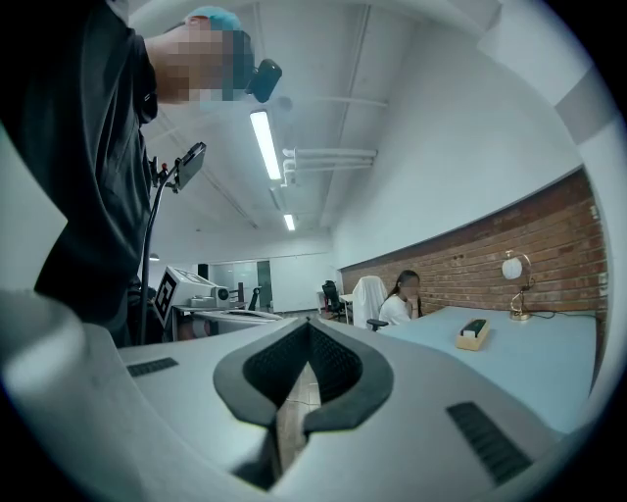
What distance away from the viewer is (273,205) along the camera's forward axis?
3991mm

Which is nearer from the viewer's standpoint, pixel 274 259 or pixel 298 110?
pixel 298 110

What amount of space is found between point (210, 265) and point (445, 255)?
6212mm

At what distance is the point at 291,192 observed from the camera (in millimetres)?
2765

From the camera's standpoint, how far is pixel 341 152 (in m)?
1.849

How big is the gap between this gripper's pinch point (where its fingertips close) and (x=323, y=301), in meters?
4.846

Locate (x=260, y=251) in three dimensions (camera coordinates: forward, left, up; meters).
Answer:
(5.188, 1.874, -0.198)

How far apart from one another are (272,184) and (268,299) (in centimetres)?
397.8

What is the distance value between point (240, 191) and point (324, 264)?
11.744ft

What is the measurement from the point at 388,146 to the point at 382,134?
0.801ft

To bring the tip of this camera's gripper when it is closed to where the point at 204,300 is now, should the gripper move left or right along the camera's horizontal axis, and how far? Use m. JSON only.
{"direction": "left", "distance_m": 0.153}

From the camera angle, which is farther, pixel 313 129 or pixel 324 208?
pixel 324 208

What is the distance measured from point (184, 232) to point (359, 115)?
584.8cm

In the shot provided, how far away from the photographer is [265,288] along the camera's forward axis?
504.9 centimetres

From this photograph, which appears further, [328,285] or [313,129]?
[328,285]

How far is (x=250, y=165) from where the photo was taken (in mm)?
2457

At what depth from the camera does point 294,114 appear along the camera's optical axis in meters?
1.568

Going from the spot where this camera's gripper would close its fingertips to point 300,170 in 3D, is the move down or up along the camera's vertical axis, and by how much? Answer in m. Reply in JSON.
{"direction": "up", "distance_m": 1.185}

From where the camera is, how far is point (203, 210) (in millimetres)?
3555

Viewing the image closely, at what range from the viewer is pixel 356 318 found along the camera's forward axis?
1745mm

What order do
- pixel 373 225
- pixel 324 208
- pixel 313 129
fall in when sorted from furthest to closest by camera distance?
1. pixel 324 208
2. pixel 373 225
3. pixel 313 129

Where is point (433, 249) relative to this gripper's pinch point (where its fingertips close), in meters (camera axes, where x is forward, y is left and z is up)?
(1.173, -1.278, 0.017)

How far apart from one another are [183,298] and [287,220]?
4.114 meters

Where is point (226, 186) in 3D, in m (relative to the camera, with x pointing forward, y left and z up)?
(2.937, 1.919, 1.342)

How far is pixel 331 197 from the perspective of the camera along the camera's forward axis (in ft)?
11.906

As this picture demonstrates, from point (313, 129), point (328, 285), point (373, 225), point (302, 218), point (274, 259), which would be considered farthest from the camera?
point (274, 259)

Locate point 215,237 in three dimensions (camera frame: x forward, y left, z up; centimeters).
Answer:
(469.1, 343.3, 29.4)
